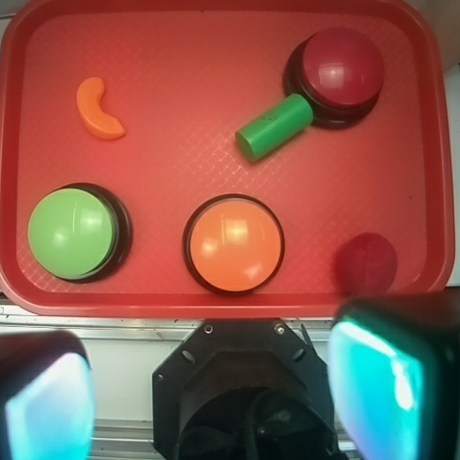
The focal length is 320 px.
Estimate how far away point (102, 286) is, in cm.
29.2
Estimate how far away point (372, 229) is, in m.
0.29
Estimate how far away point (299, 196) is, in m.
0.29
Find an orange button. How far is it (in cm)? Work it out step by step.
Location: (233, 245)
Opposite edges: (184, 245), (284, 245)
Size in pixels = 284 − 184 = 100 px
True size ≈ 8.1 cm
Depth = focal length × true size / size in pixels = 320 × 8.1 / 100 = 25.9 cm
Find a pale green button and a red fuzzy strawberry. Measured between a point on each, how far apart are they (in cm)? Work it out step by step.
Pale green button: at (74, 231), depth ≈ 24.8 cm
Red fuzzy strawberry: at (365, 263), depth ≈ 25.1 cm
Gap in the image plane ≈ 23.2 cm
Depth gap = 25.1 − 24.8 = 0.3 cm
Straight-line distance = √(gap in the image plane² + depth gap²) = √(23.2² + 0.3²) = 23.2 cm
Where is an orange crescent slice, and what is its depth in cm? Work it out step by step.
Location: (97, 109)
Opposite edges: (84, 81), (109, 139)
Size in pixels = √((109 − 84)² + (139 − 81)²) = 63 px
True size ≈ 5.8 cm
Depth = focal length × true size / size in pixels = 320 × 5.8 / 63 = 29.5 cm
